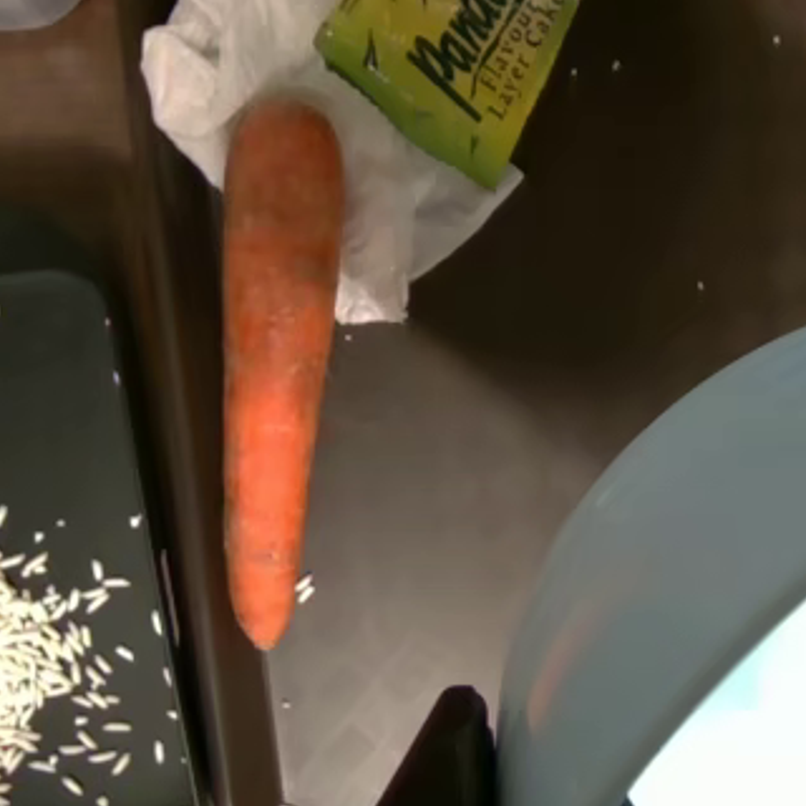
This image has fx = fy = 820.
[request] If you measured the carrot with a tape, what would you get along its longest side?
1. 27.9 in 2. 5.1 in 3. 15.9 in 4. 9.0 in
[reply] 2
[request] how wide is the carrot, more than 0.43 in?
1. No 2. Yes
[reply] 2
